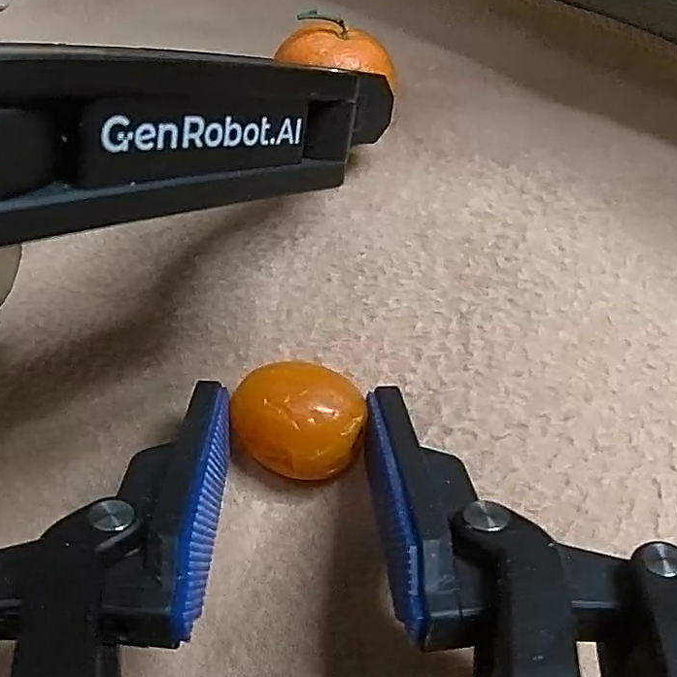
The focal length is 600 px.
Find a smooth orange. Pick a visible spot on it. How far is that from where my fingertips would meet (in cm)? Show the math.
Where the fingertips would meet: at (295, 416), depth ~ 12.9 cm
Smooth orange: at (298, 416), depth ~ 11.2 cm
Forward = object depth - fingertip depth = 11.2 - 12.9 = -1.7 cm
Right of the fingertips ~ 0.0 cm
Down from the fingertips ~ -0.5 cm
Straight-line distance = sqrt(forward**2 + right**2 + down**2) = sqrt((-1.7)**2 + 0.0**2 + (-0.5)**2) = 1.8 cm
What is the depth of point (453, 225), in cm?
14.9
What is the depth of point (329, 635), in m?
0.10
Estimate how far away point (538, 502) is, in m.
0.11
